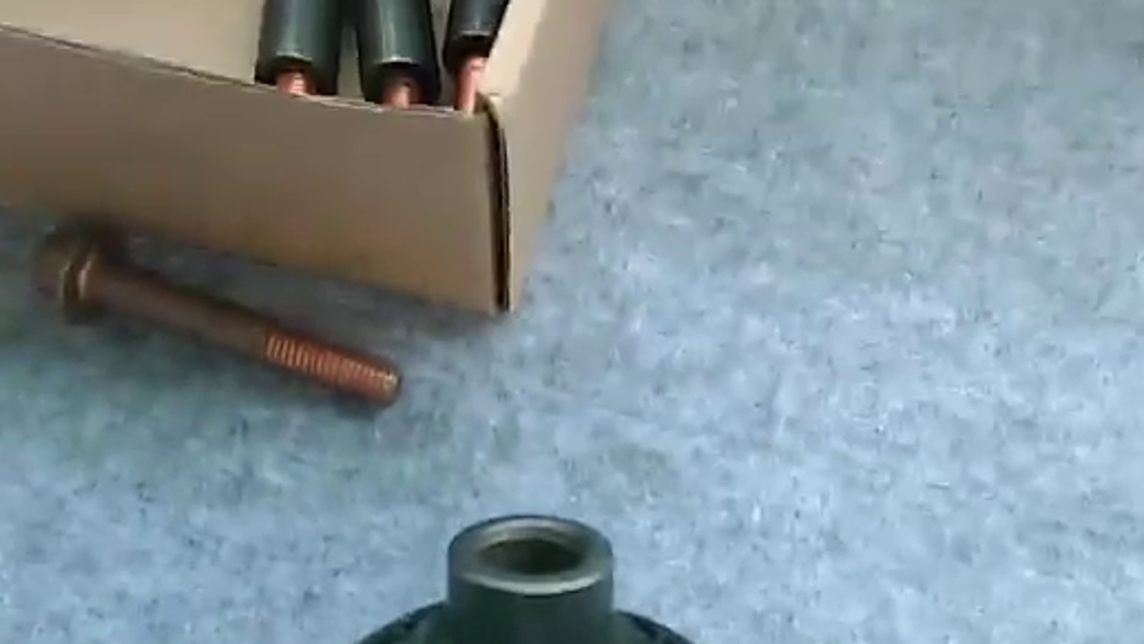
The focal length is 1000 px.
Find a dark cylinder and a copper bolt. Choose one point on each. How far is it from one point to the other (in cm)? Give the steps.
Dark cylinder: at (529, 578), depth ≈ 10.7 cm
Copper bolt: at (87, 275), depth ≈ 20.4 cm
Gap in the image plane ≈ 10.8 cm
Depth gap = 20.4 - 10.7 = 9.7 cm
Straight-line distance = sqrt(gap in the image plane^2 + depth gap^2) = sqrt(10.8^2 + 9.7^2) = 14.5 cm
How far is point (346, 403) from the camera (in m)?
0.203
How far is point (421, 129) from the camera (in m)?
0.161
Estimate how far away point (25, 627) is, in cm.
18.3
